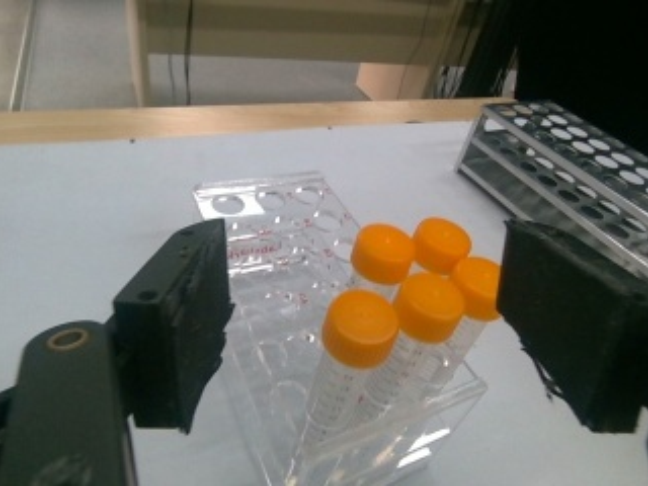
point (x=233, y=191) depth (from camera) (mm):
241
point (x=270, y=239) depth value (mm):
219
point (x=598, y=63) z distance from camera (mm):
1184
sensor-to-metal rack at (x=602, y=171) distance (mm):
343
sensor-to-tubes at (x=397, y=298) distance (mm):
136
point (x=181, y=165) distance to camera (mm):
371
